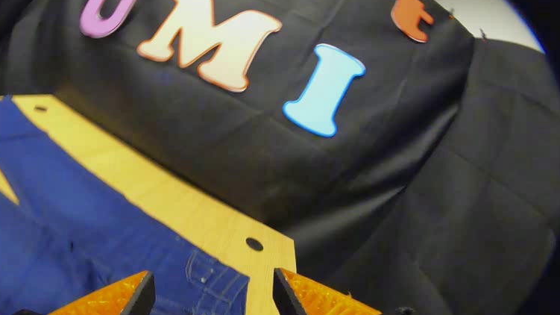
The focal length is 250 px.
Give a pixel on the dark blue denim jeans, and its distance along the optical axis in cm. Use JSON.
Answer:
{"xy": [37, 223], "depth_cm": 21.2}

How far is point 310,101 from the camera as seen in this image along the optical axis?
2.156ft

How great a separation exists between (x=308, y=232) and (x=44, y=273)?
765 millimetres

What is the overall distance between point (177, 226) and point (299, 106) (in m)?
0.476

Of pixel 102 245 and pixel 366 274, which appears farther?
pixel 366 274

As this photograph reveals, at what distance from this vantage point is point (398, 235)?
0.749 m

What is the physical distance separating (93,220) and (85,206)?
1.72 inches

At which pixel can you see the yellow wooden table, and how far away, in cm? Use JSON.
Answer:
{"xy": [201, 223], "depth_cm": 54.8}

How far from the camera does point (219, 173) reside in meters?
0.695

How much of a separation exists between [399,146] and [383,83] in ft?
0.788

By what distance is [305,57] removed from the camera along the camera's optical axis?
63.1 centimetres

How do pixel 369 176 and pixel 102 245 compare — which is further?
pixel 369 176

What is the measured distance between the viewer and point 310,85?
647mm

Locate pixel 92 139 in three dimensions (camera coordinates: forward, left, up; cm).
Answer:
(54.3, 54.7, 6.9)

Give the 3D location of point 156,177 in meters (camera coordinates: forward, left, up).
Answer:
(0.608, 0.346, -0.063)

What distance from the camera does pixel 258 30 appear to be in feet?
1.952

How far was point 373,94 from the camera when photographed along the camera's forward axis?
26.87 inches

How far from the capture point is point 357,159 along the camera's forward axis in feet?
2.372
